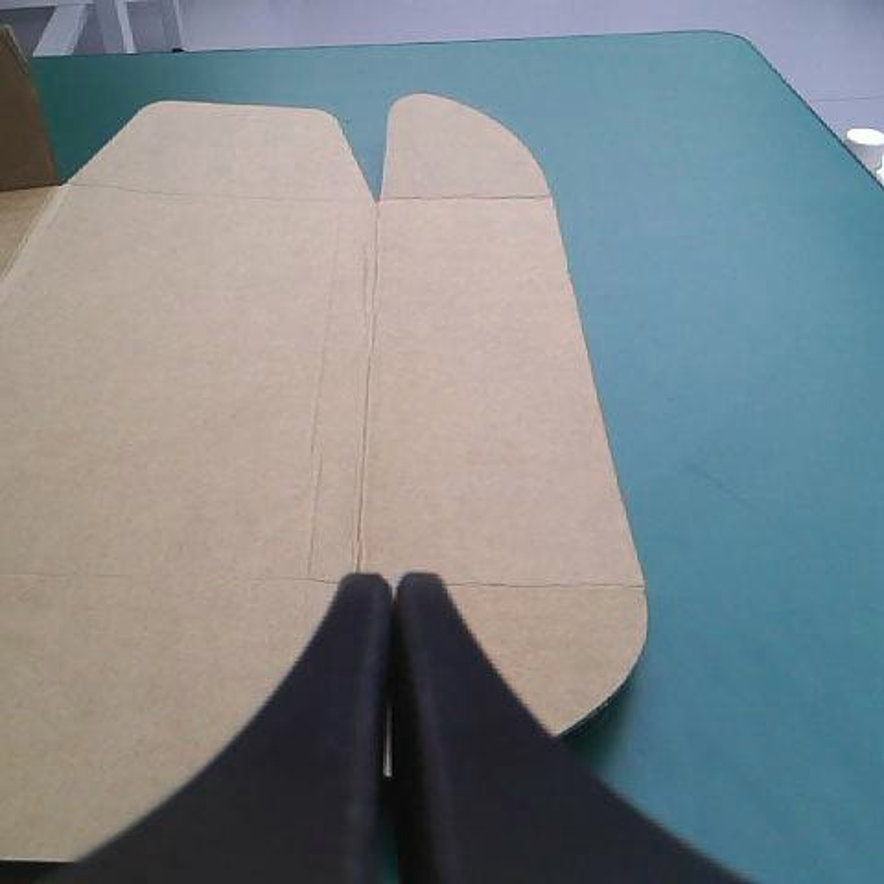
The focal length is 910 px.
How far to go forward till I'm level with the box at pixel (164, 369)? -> It's 23.4 centimetres.
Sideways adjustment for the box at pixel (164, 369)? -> My estimate is 8.6 centimetres to the left.
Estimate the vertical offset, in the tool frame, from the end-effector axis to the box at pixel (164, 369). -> The gripper should go 4.2 centimetres down.
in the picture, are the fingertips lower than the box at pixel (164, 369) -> Yes.
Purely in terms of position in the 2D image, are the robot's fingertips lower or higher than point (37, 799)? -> In the 2D image, the robot's fingertips appear higher than point (37, 799).
